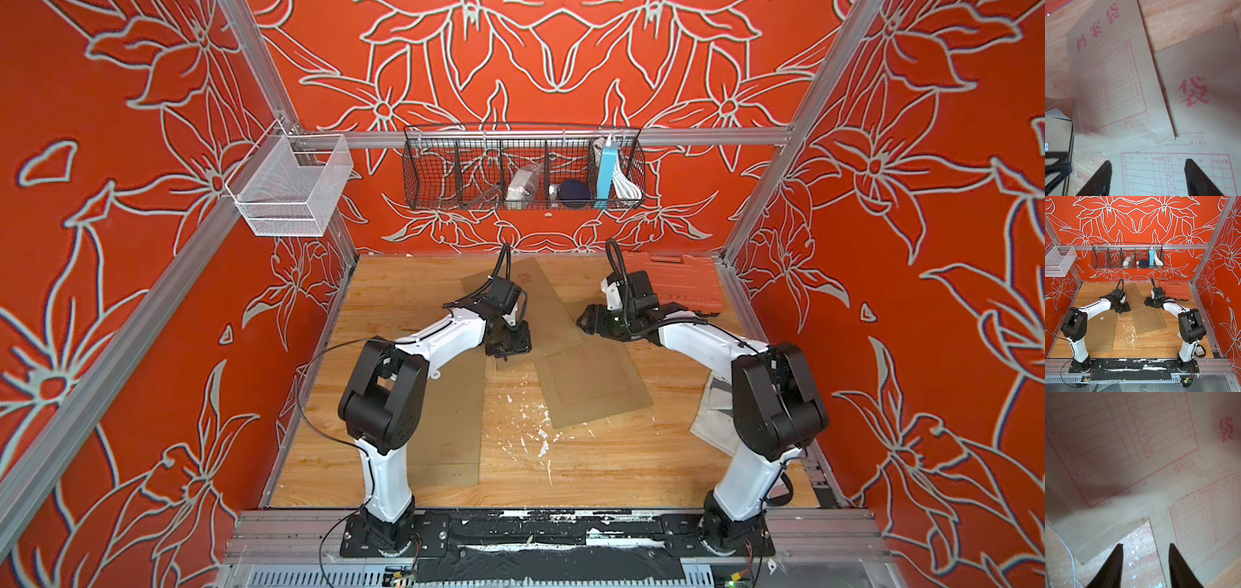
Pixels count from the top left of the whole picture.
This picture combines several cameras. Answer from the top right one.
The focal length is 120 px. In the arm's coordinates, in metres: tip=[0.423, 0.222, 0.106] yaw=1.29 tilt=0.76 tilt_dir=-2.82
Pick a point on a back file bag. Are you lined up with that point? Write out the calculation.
Back file bag: pixel (1224, 116)
Spot straight below the gripper: (1176, 145)
Gap right in the image ~ 0.061 m
Gap up in the image ~ 0.040 m
Image right, in the arm's axes = (cos(yaw), sin(yaw)) = (cos(1.29), sin(1.29)) = (0.277, 0.961)
Image up, in the arm's axes = (-sin(yaw), cos(yaw)) = (-0.961, 0.277)
Move = gap right * image right + gap up * image up = 0.061 * (0.277, 0.961) + 0.040 * (-0.961, 0.277) = (-0.022, 0.070) m
Goal = tip + move = (0.423, 0.222) + (-0.022, 0.070) = (0.401, 0.292) m
Distance to move = sqrt((-0.022)**2 + 0.070**2) = 0.073 m
Lined up (within 0.02 m)? 0.073 >= 0.02, so no
